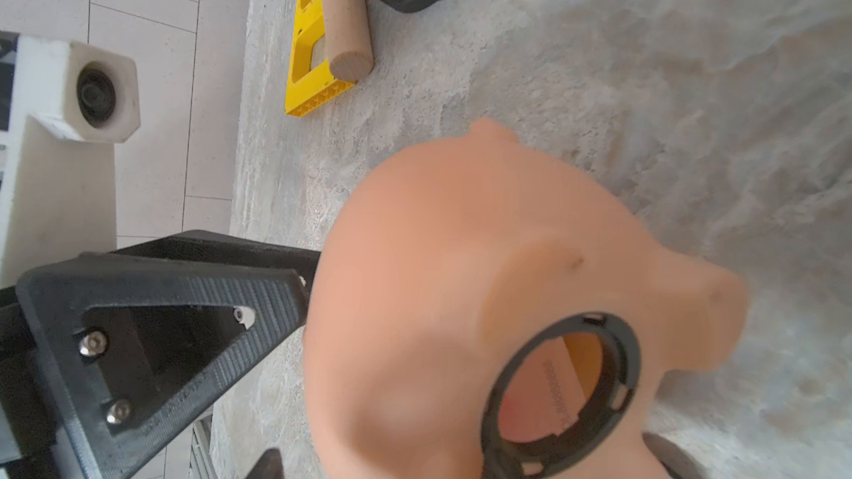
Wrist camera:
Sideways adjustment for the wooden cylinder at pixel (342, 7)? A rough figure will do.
Left 3cm

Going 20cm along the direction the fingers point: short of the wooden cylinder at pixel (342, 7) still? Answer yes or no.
Yes

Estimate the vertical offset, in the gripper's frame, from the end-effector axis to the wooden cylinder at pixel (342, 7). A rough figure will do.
Up 9cm

